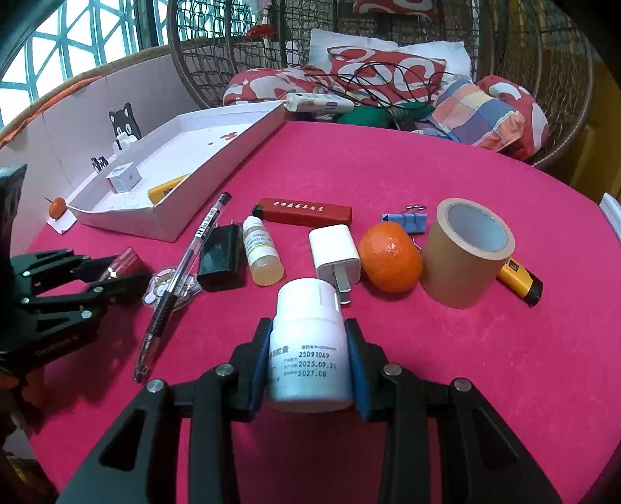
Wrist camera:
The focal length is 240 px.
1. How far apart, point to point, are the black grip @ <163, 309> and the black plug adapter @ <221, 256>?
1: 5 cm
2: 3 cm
1
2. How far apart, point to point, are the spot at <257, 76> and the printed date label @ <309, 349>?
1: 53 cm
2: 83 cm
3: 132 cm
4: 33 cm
1
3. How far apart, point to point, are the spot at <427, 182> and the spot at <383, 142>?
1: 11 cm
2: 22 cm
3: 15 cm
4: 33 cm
1
